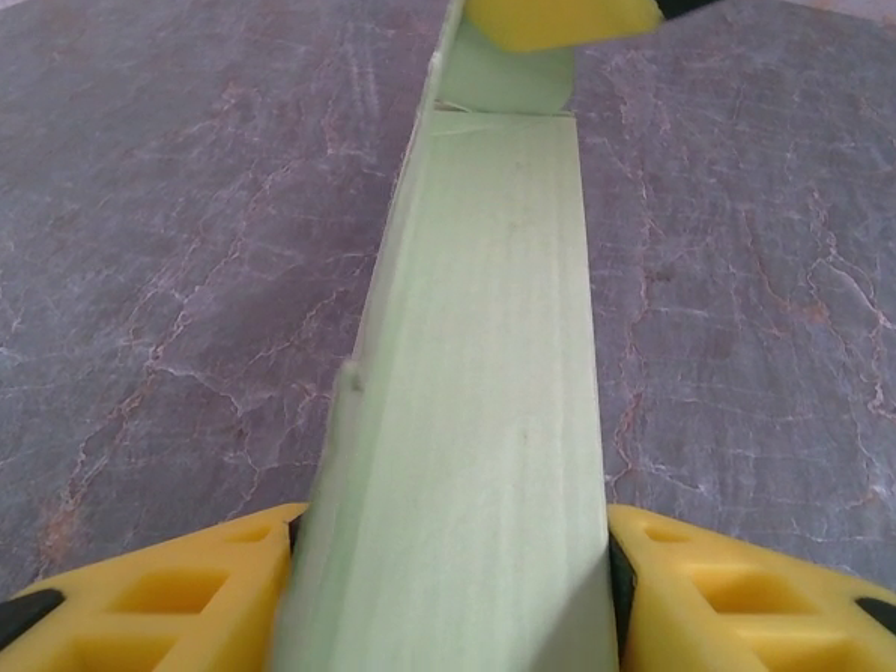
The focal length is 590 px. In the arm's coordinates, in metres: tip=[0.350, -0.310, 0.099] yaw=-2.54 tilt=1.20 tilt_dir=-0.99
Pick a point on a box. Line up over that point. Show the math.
Box: pixel (484, 403)
Where the gripper would land: (454, 531)
Offset right in the image ≈ 0.003 m
Offset up in the image ≈ 0.012 m
Image right, in the arm's axes = (cos(yaw), sin(yaw)) = (cos(-2.54), sin(-2.54)) = (-0.824, -0.566)
Image up, in the arm's axes = (-sin(yaw), cos(yaw)) = (0.566, -0.824)
Move = offset right · image right + offset up · image up = 0.003 · (-0.824, -0.566) + 0.012 · (0.566, -0.824) = (0.004, -0.012) m
Target = tip + move = (0.350, -0.310) + (0.004, -0.012) = (0.354, -0.322) m
Distance to move = √(0.004² + (-0.012)²) = 0.013 m
Already lined up (within 0.02 m)? 0.013 < 0.02, so yes
